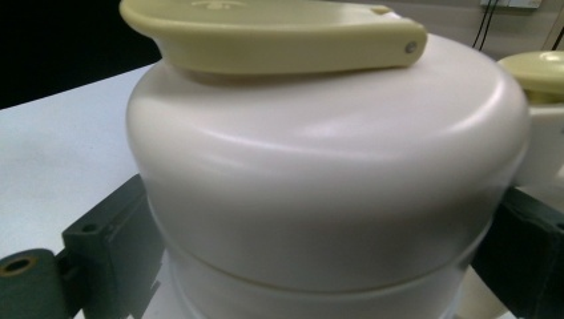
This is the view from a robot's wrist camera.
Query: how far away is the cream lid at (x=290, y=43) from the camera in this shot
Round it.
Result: 0.06 metres.
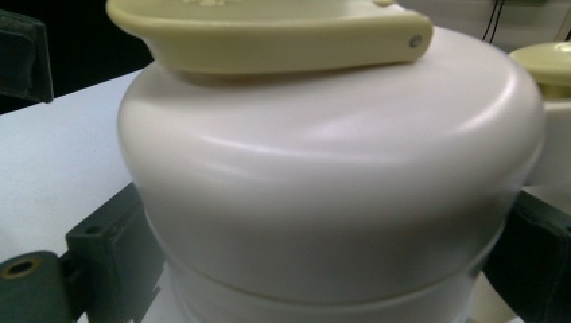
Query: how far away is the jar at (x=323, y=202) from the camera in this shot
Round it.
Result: 0.04 metres.
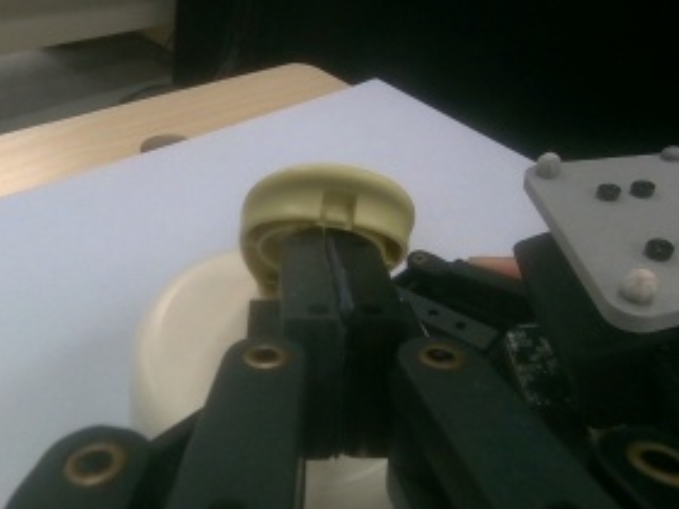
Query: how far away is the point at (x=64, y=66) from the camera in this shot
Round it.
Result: 1.68 metres.
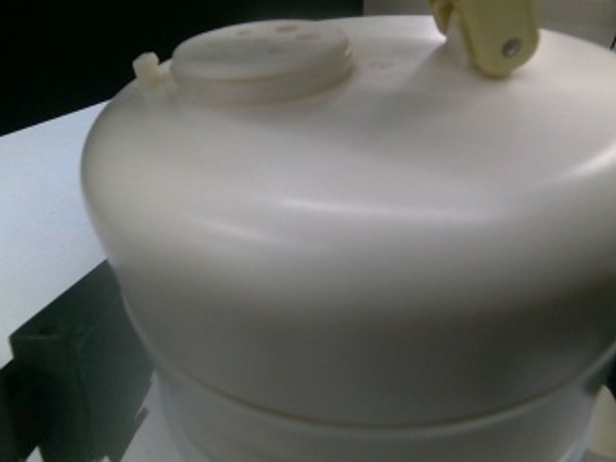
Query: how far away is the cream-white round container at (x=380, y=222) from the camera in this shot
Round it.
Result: 0.05 metres.
